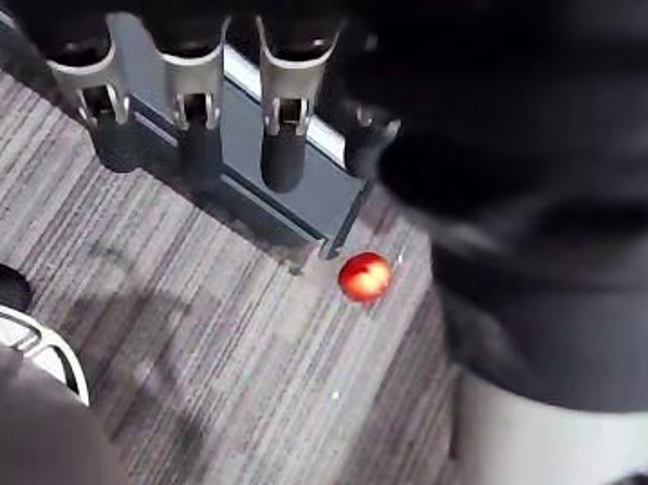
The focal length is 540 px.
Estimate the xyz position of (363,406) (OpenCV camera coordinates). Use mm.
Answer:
(47, 193, 633)

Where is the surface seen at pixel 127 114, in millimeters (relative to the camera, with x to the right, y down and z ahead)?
(-56, -36, 155)

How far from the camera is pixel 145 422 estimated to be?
532 mm

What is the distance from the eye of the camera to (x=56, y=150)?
54.3 cm

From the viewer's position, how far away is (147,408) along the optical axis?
1.754 ft

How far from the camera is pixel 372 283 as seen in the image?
60.6cm

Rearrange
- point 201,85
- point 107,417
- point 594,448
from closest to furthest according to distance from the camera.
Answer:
point 594,448
point 201,85
point 107,417

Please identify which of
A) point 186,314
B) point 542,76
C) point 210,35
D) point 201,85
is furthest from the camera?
point 186,314

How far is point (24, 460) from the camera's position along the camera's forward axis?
0.359ft

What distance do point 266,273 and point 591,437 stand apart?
0.540m

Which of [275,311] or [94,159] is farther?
[275,311]

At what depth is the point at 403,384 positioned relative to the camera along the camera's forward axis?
657 mm

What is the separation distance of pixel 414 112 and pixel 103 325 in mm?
529

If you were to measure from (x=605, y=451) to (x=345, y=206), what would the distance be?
0.429m

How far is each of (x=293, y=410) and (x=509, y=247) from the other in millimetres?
565

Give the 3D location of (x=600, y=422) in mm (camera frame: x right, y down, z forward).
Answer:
(39, 26, 80)

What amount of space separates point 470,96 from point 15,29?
2.012 ft

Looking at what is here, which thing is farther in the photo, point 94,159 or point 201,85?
point 94,159

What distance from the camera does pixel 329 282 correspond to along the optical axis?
640 millimetres

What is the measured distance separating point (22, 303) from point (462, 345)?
523 millimetres

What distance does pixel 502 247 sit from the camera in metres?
0.068

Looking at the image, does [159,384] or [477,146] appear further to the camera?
[159,384]

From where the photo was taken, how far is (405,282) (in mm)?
679
